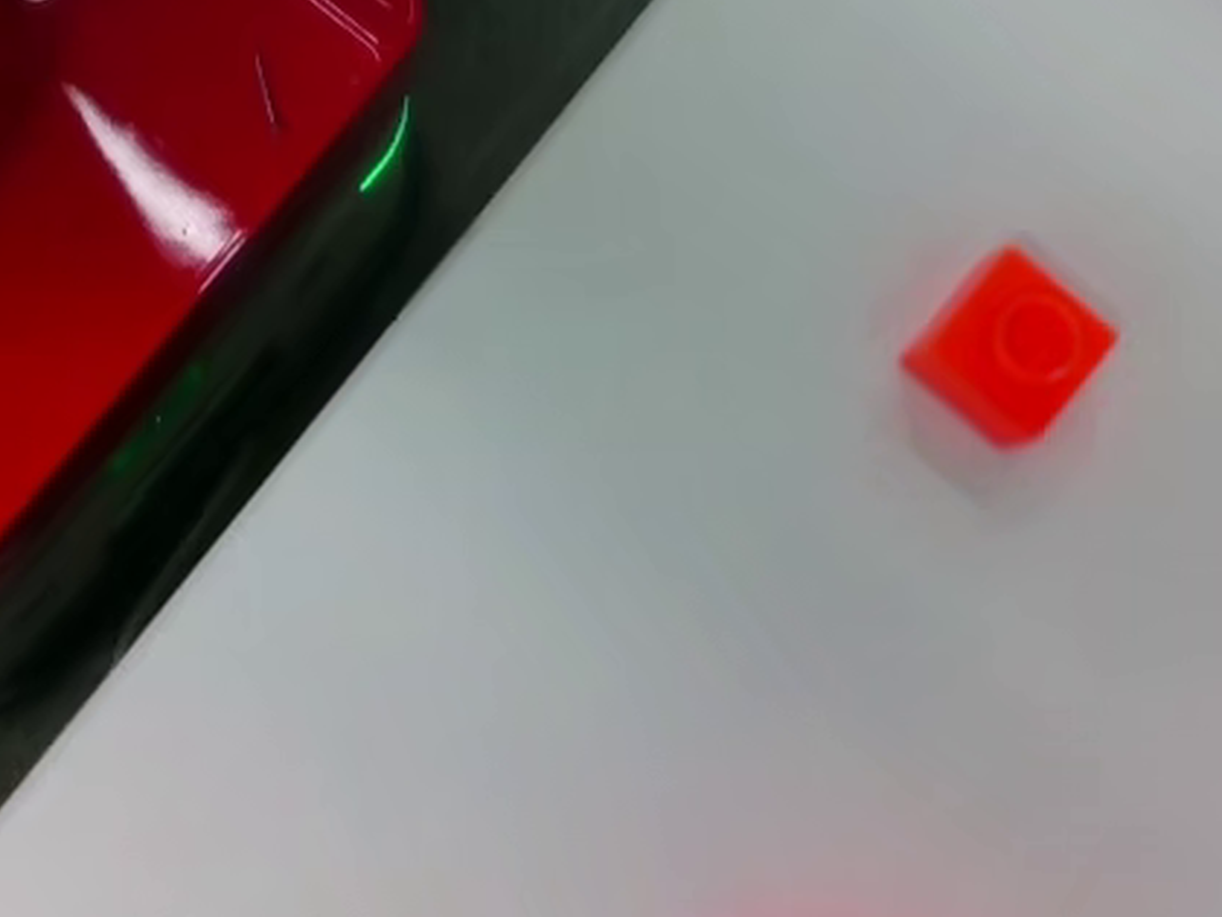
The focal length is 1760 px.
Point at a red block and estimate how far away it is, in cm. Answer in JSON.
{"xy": [1008, 344], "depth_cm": 18.8}
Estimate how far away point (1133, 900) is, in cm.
18.5
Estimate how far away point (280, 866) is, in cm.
18.0
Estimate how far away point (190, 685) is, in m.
0.183
